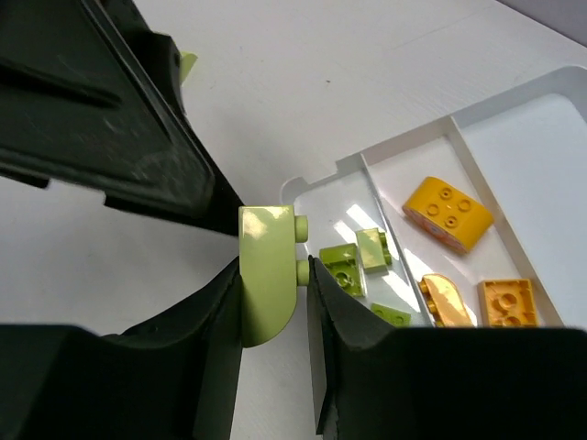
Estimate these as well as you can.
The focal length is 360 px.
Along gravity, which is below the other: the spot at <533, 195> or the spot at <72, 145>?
The spot at <533, 195>
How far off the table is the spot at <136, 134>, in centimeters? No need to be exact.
25 cm
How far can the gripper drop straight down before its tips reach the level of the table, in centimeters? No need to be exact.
18 cm
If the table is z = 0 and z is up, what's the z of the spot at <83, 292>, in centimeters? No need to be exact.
0 cm
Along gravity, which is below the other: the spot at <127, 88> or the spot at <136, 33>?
The spot at <136, 33>
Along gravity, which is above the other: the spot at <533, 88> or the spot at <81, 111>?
The spot at <81, 111>
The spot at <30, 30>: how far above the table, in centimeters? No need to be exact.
27 cm
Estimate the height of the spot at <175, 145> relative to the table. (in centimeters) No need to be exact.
24 cm
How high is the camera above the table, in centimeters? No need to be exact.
32 cm
